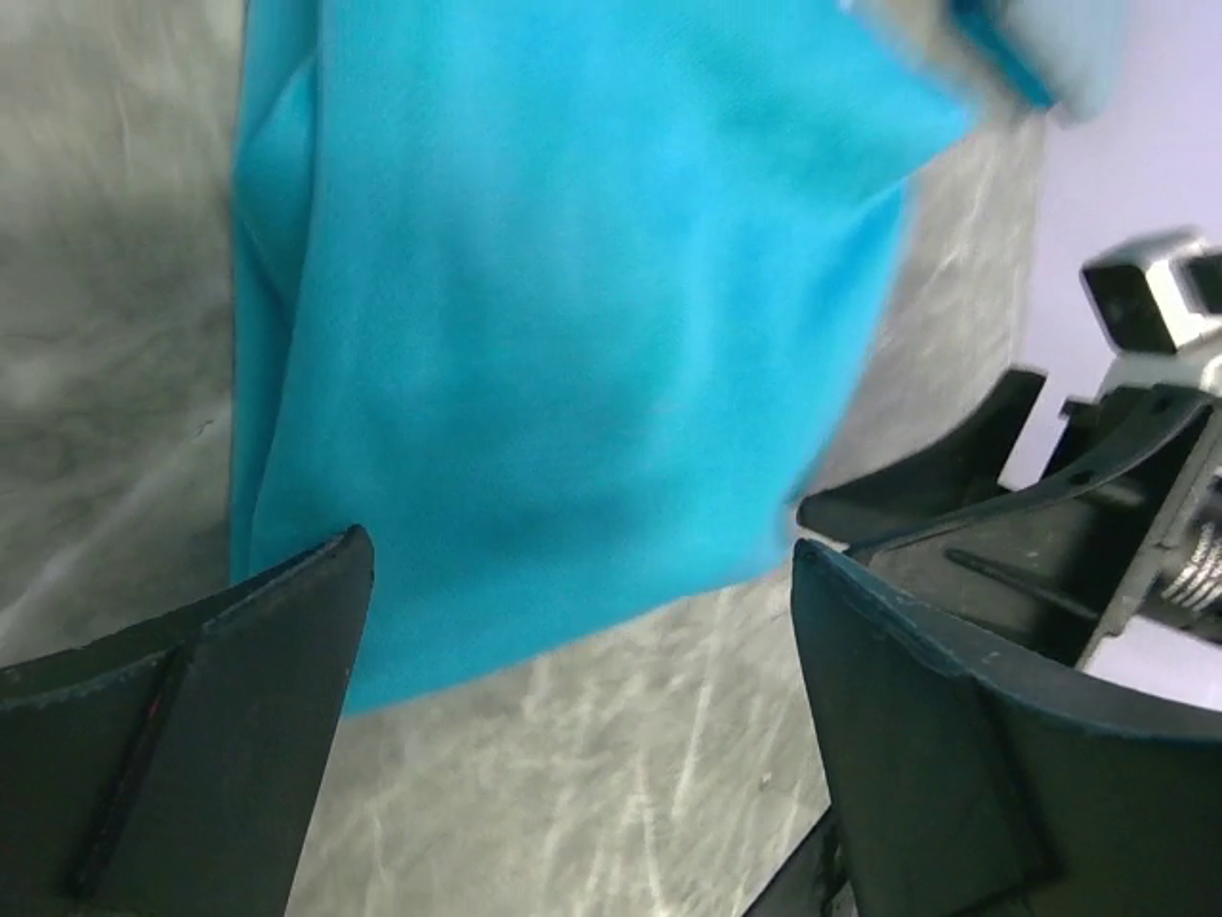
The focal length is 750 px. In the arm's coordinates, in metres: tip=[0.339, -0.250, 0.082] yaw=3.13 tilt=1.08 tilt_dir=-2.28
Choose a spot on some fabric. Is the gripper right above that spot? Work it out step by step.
Fabric: pixel (566, 249)
Going straight down, the gripper lands at: (454, 522)
Error right in the picture ≈ 0.028 m
Error up in the picture ≈ 0.064 m
Picture right, in the arm's axes = (cos(yaw), sin(yaw)) = (cos(3.13), sin(3.13)) = (-1.000, 0.012)
Picture up, in the arm's axes = (-sin(yaw), cos(yaw)) = (-0.012, -1.000)
Move = error right × picture right + error up × picture up = 0.028 × (-1.000, 0.012) + 0.064 × (-0.012, -1.000) = (-0.029, -0.064) m
Goal = tip + move = (0.339, -0.250) + (-0.029, -0.064) = (0.310, -0.314) m
Length of the move = √((-0.029)² + (-0.064)²) = 0.070 m
Lined up (within 0.02 m)? 0.070 ≥ 0.02, so no
